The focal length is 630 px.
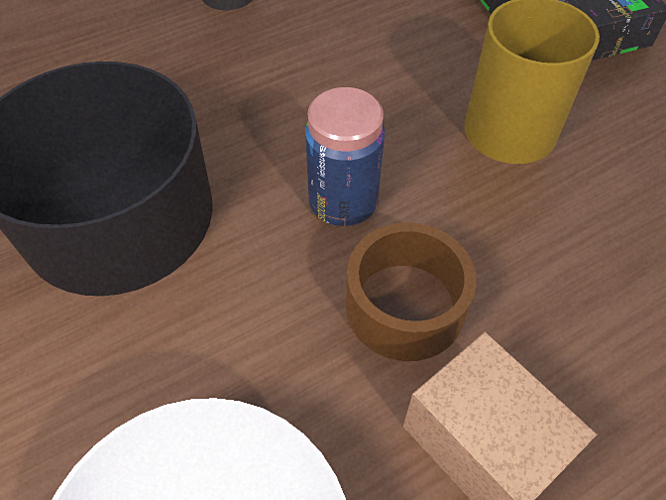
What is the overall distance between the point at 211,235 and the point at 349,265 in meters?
0.139

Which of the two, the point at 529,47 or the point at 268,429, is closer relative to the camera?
the point at 268,429

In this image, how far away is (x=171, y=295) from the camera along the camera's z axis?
0.497 meters

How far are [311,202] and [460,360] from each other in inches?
7.79

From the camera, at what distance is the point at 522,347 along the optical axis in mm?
473

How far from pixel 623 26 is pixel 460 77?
0.168 metres

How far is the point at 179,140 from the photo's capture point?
0.555m

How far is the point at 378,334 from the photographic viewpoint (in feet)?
1.460

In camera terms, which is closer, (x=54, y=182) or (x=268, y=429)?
(x=268, y=429)

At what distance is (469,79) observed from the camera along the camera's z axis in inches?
25.21

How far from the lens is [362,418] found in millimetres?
442

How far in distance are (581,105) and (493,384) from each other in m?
0.353

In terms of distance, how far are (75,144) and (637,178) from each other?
0.508m

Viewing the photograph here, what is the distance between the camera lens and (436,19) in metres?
0.696

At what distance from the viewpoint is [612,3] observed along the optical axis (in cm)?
63.7

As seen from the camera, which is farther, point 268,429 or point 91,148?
point 91,148

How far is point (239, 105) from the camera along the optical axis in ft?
2.030

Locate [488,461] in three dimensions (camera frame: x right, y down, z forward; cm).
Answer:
(9.0, 12.2, 36.3)

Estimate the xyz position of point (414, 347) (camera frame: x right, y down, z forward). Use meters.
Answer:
(0.058, 0.070, 0.447)

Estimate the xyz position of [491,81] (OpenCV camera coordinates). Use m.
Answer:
(0.132, -0.140, 0.524)
